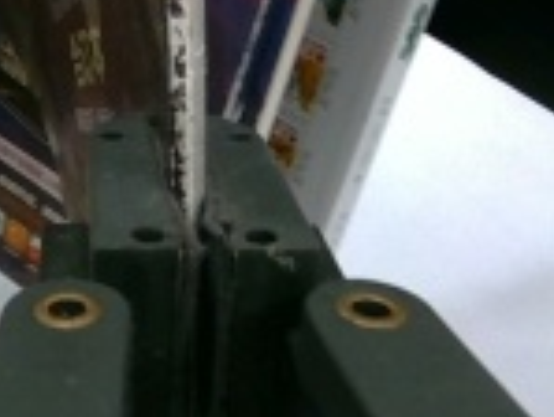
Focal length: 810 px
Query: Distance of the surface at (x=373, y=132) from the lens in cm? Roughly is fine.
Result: 31 cm
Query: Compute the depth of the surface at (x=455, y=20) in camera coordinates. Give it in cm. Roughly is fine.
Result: 134 cm
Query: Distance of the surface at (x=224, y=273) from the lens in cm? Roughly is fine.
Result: 8 cm
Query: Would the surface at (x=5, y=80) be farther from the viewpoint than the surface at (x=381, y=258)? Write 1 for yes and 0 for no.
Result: 0
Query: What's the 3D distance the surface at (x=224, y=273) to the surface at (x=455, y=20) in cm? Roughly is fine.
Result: 132 cm
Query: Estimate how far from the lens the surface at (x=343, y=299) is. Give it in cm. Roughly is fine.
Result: 8 cm
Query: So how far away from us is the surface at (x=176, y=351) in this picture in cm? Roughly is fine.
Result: 8 cm
